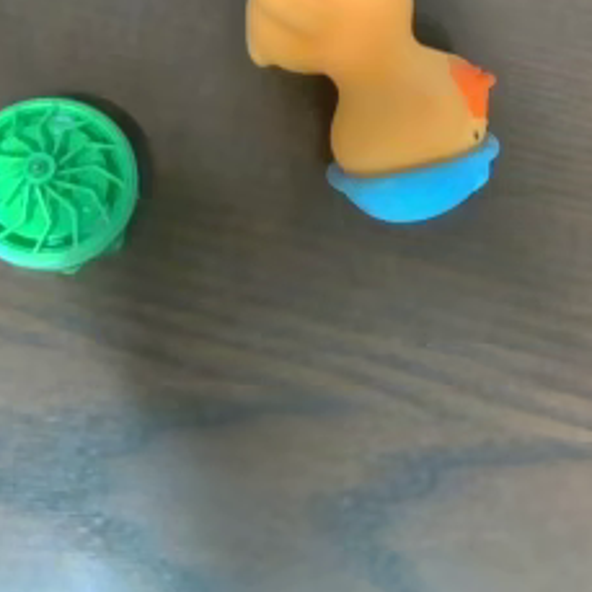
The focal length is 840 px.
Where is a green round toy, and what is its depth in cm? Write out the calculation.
Position in the image: (47, 161)
Edges: (46, 99), (46, 270)
Size in pixels = 270 - 99 = 171 px
True size ≈ 5.1 cm
Distance from the camera = focal length · true size / size in pixels = 840 · 5.1 / 171 = 25.1 cm
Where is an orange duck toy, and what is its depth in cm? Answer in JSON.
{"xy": [329, 3], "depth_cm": 25.0}
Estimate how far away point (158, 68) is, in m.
0.286
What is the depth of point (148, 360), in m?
0.263
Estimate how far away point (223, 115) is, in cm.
28.6
